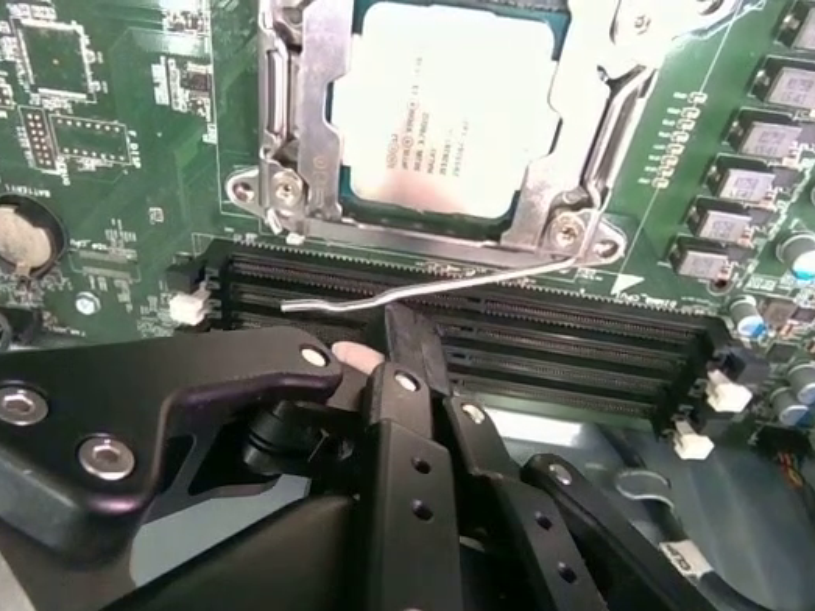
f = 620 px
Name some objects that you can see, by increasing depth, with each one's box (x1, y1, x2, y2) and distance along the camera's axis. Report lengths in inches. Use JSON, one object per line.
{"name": "silver cylindrical capacitor", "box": [728, 296, 767, 340], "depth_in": 6.3}
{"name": "silver cylindrical capacitor", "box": [771, 388, 809, 427], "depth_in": 6.9}
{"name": "black cable", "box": [598, 426, 647, 469], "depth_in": 7.9}

